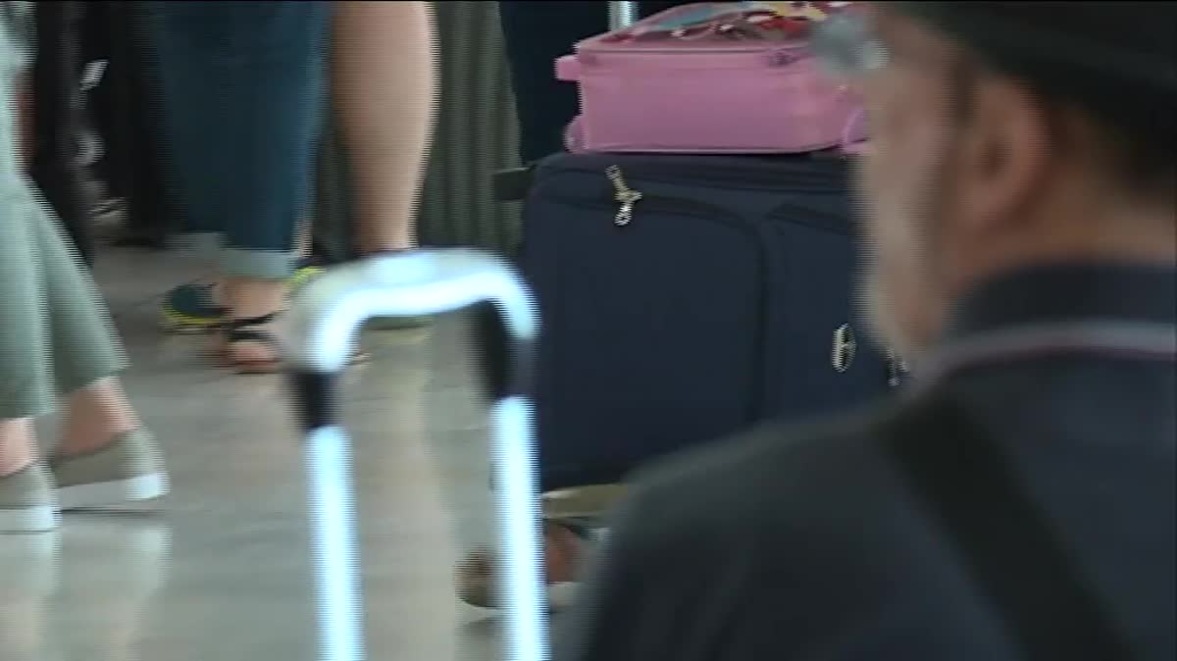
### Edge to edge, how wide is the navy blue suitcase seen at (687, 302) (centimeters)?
45

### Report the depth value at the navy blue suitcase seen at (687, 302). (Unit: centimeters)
384

